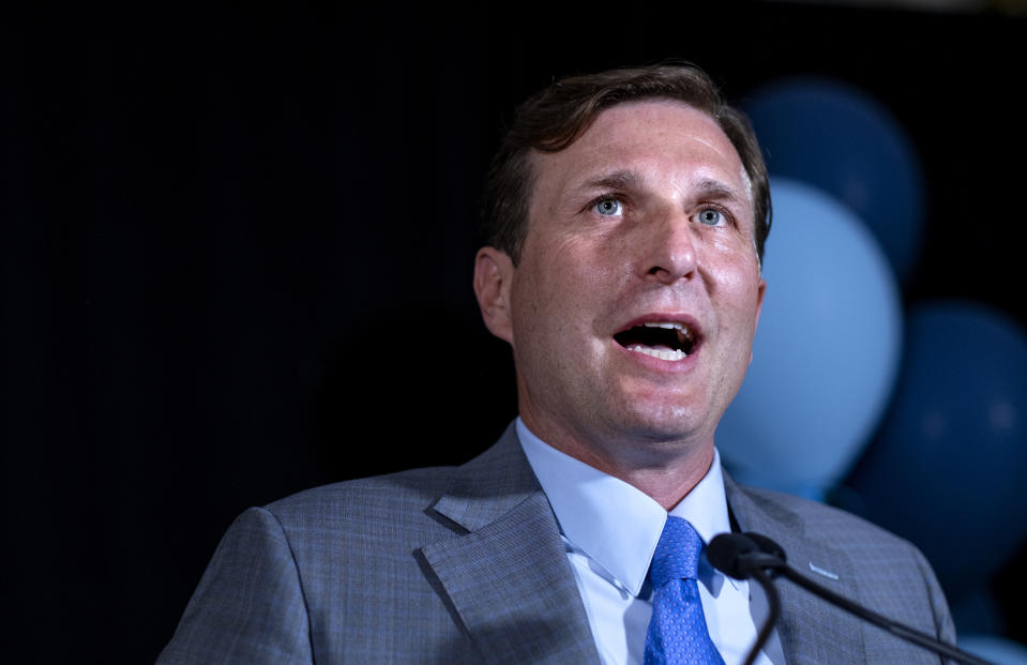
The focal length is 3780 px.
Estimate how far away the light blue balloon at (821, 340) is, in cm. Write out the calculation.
Opposite edges: (830, 196), (767, 488)
True size ≈ 16.9 cm
Size in the image = sqrt((830 - 767)^2 + (488 - 196)^2) = 299 px
Distance = focal length * true size / size in the image = 3780 * 16.9 / 299 = 213.7 cm
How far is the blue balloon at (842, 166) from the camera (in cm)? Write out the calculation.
Opposite edges: (748, 98), (921, 239)
True size ≈ 13.4 cm
Size in the image = sqrt((921 - 748)^2 + (239 - 98)^2) = 223 px
Distance = focal length * true size / size in the image = 3780 * 13.4 / 223 = 227.1 cm
